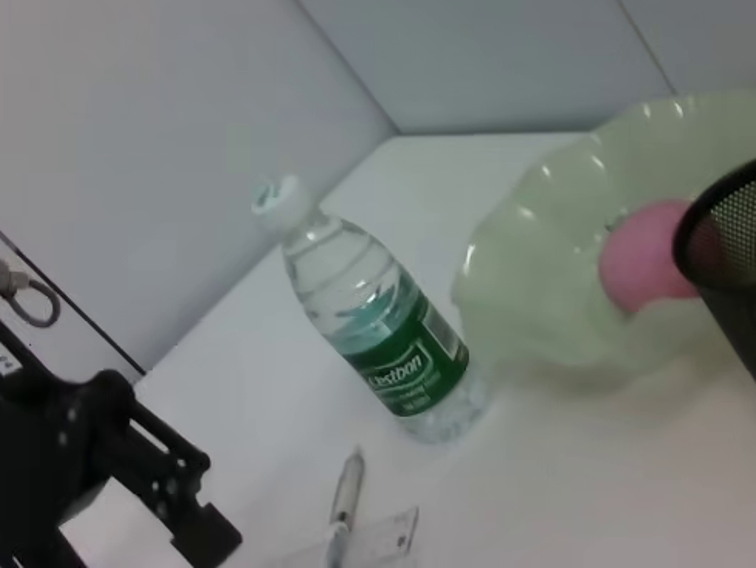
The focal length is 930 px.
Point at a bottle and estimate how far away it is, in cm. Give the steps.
Pixel: (363, 301)
Endpoints: (262, 187), (471, 425)
Size in pixels = sqrt((471 - 262)^2 + (425 - 187)^2) = 317 px
True size ≈ 18.2 cm
Distance = focal length * true size / size in pixels = 930 * 18.2 / 317 = 53.4 cm
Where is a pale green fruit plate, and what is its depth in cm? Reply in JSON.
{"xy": [531, 298], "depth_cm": 56.8}
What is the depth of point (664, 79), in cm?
64.9
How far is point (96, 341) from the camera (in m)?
0.93
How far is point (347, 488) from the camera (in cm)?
55.4
